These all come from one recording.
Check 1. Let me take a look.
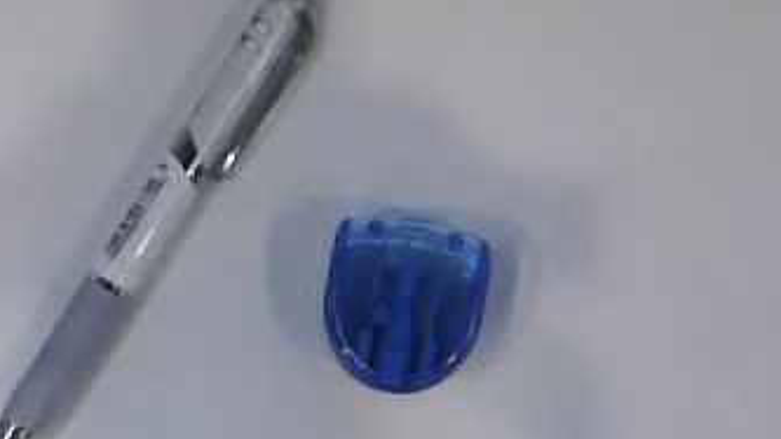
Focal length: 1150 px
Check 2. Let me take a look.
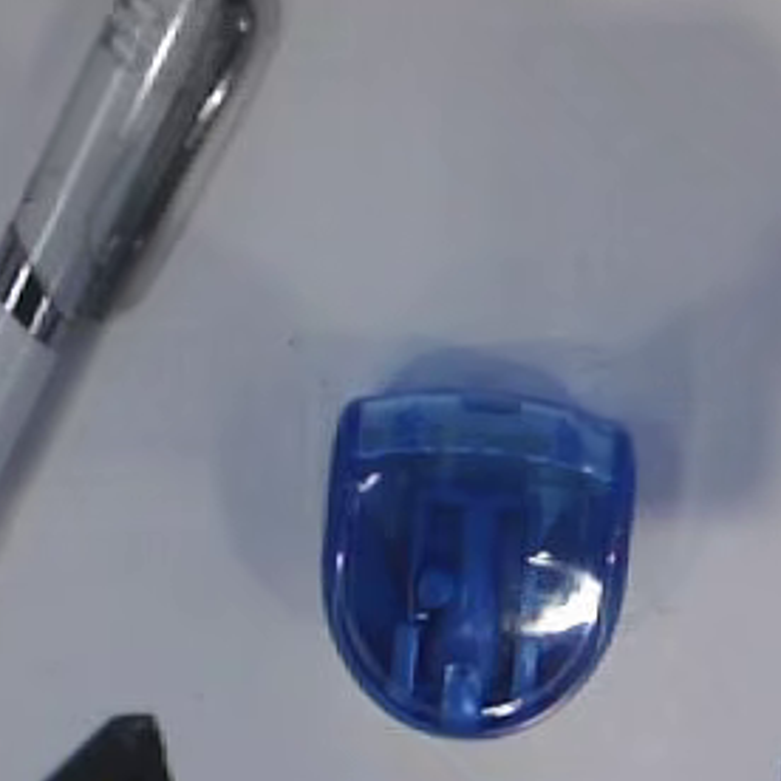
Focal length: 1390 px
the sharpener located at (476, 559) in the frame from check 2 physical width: 3.6 centimetres
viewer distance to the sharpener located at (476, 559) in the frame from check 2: 16.4 centimetres
